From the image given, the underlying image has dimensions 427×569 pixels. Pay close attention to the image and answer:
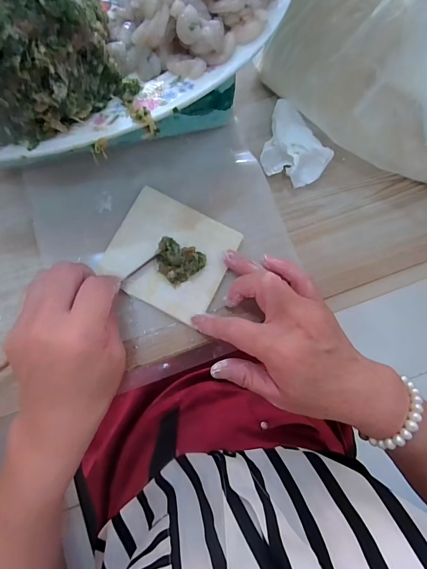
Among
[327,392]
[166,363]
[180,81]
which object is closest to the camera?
[180,81]

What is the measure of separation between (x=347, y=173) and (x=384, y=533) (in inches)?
11.04

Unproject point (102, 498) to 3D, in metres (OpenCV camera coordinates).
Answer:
(-0.142, 0.274, 0.432)

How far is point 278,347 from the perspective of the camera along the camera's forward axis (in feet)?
0.80

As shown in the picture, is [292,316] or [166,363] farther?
[166,363]

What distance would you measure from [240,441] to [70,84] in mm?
347

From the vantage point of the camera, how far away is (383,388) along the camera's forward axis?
0.26 meters

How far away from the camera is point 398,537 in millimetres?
210

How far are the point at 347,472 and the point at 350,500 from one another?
2.5cm

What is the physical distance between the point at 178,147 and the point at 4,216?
6.63 inches

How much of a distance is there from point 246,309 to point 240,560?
17.2 cm

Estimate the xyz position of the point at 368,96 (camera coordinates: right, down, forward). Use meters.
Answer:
(0.108, -0.132, 0.236)

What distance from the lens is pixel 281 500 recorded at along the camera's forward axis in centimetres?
25.4

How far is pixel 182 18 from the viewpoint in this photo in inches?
8.16

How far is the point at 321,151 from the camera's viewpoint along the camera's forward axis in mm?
292

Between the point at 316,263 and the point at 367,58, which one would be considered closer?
the point at 367,58

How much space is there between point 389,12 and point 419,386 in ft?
4.39

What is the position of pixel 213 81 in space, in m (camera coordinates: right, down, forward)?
(0.000, -0.128, 0.214)

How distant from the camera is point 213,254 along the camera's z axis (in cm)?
29.2

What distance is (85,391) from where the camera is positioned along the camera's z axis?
213 mm

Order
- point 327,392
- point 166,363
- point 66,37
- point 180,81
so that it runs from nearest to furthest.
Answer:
point 66,37 → point 180,81 → point 327,392 → point 166,363

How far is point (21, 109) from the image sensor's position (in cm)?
18.8

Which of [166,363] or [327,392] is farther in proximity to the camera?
[166,363]
